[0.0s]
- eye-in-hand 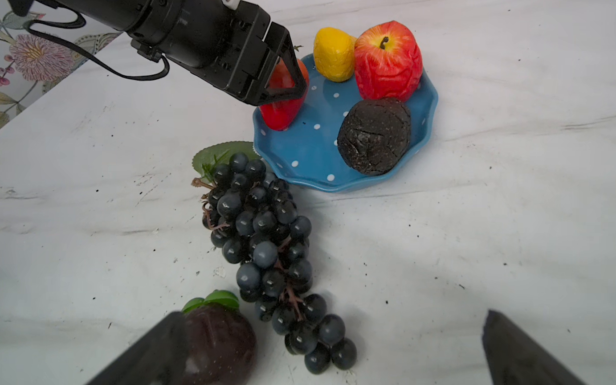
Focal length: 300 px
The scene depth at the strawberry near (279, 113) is thirty-one centimetres.
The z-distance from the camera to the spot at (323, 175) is twenty-nine centimetres.
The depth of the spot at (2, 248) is thirty-eight centimetres.
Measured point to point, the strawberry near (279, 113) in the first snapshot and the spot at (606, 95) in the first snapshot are thirty-two centimetres apart.
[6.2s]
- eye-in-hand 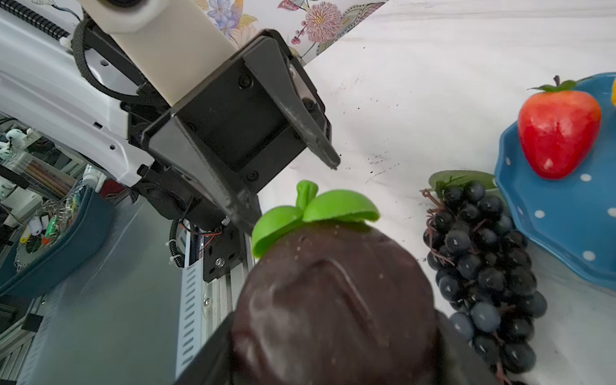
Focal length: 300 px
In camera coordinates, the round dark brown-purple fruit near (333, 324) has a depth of seven centimetres.
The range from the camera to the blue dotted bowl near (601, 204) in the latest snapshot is twenty-two centimetres.
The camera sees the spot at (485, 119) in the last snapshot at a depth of thirty-three centimetres.
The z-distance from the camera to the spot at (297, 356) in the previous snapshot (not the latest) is twenty-three centimetres.
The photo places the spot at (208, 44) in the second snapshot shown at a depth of sixteen centimetres.
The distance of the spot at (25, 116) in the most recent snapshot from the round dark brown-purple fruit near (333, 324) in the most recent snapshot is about thirty-eight centimetres.
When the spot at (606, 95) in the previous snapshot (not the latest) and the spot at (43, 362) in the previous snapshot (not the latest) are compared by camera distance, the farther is the spot at (43, 362) in the previous snapshot (not the latest).
